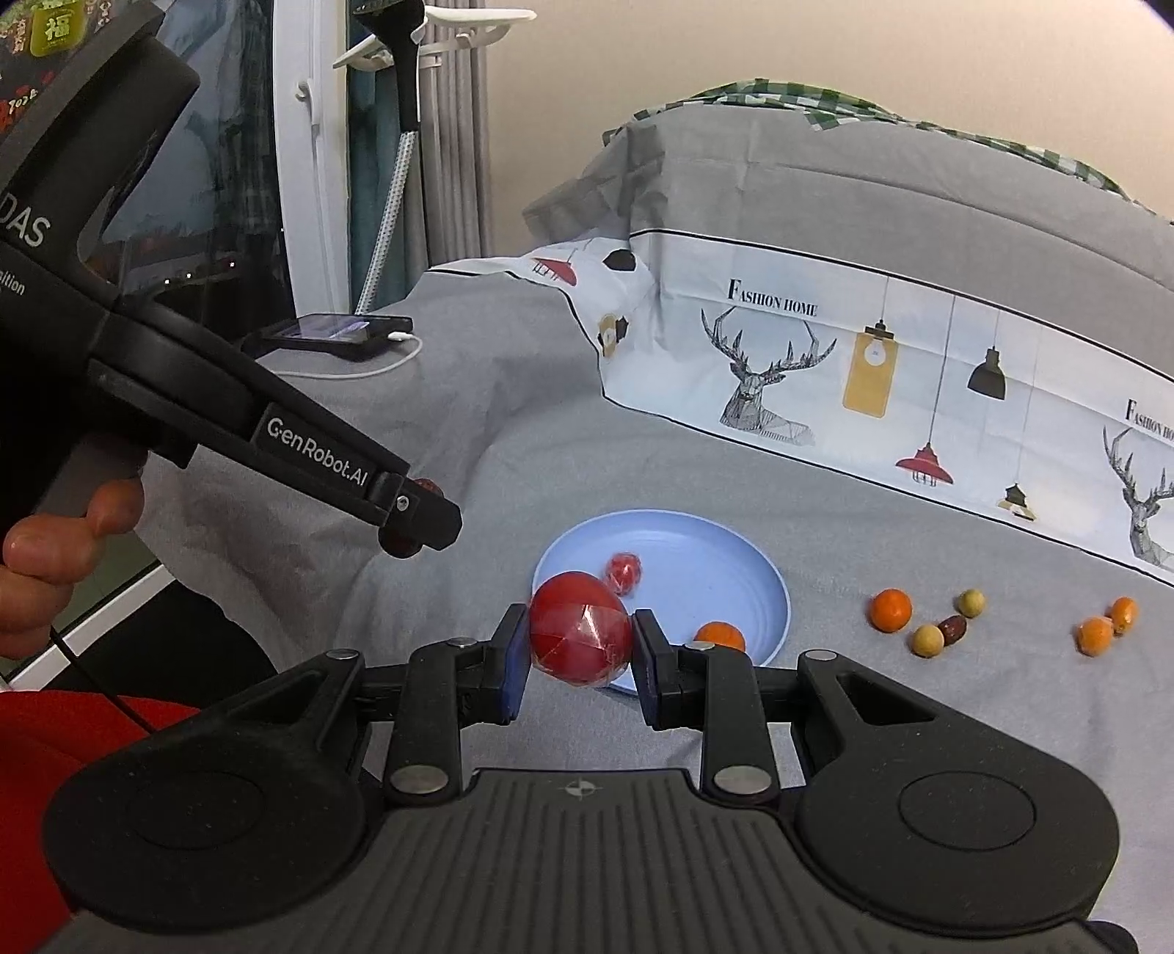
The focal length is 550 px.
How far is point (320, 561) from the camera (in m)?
0.372
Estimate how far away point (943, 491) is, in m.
0.553
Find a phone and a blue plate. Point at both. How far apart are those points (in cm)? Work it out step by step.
Phone: pixel (344, 336), depth ≈ 43.9 cm
Blue plate: pixel (703, 571), depth ≈ 44.9 cm
Difference across the image ≈ 37.2 cm
Depth difference = 44.9 − 43.9 = 1.0 cm
Straight-line distance = √(difference across the image² + depth difference²) = √(37.2² + 1.0²) = 37.2 cm
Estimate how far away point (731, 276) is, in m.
0.700
